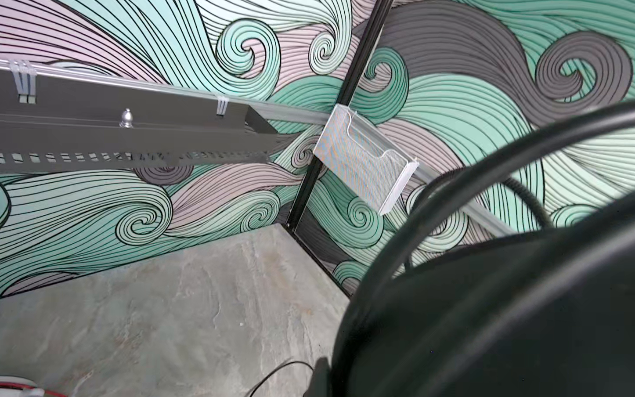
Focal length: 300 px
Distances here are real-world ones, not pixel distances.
Calculate the distance from the spot at x=41, y=7 to the spot at x=182, y=301. Approx. 521 mm
Would the spot at x=607, y=167 be more than 350 mm from the camera in this shot? (Y/N) Y
At what distance from the camera does the spot at x=41, y=7 appear? Approx. 409 mm
Based on this photo, what's the distance between the spot at x=607, y=167 and the spot at x=75, y=35? Approx. 906 mm
How much distance lies between the spot at x=243, y=271 and the spot at x=175, y=259, point to point? Approx. 167 mm
